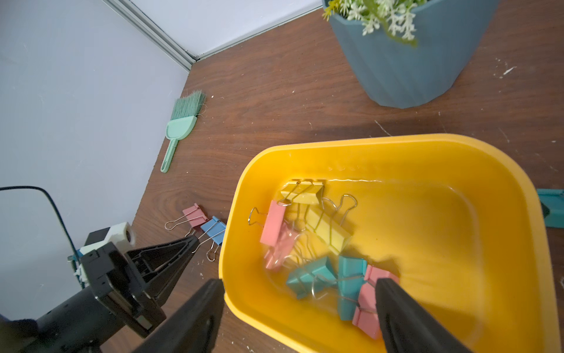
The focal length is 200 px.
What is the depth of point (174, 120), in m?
0.544
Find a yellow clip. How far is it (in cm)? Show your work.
Pixel: (306, 191)
Opposite edges: (280, 191), (322, 193)
Size in the image = sqrt((322 - 280)**2 + (193 - 191)**2) = 42 px
True size ~ 5.6 cm
Depth = focal length * true size / size in the image = 200 * 5.6 / 42 = 26.7 cm
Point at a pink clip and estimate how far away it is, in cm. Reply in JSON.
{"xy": [275, 217], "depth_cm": 25.4}
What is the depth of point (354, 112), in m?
0.272
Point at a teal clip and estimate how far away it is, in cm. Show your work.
Pixel: (318, 270)
Opposite edges: (289, 287), (333, 269)
Size in the image = sqrt((333 - 289)**2 + (287 - 269)**2) = 48 px
True size ~ 5.4 cm
Depth = focal length * true size / size in the image = 200 * 5.4 / 48 = 22.5 cm
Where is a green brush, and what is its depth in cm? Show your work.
Pixel: (189, 104)
Opposite edges: (161, 171), (194, 91)
Size in the image = sqrt((194 - 161)**2 + (171 - 91)**2) = 87 px
True size ~ 21.8 cm
Depth = focal length * true size / size in the image = 200 * 21.8 / 87 = 50.1 cm
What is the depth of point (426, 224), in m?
0.190
